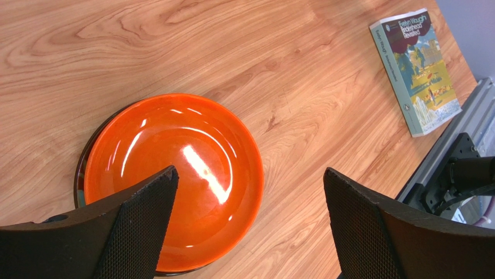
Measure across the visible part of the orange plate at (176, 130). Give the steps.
Physical span ≈ 15.1 cm
Edges: (116, 116), (242, 236)
Apparent span = √((242 − 116)² + (236 − 116)²) = 174 px
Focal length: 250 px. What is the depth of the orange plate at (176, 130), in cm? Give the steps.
Depth = focal length × physical span / apparent span = 250 × 15.1 / 174 = 21.7 cm
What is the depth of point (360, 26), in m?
0.401
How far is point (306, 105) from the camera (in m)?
0.329
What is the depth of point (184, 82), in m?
0.262
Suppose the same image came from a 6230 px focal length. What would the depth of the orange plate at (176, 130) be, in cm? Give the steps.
Depth = focal length × physical span / apparent span = 6230 × 15.1 / 174 = 540.6 cm
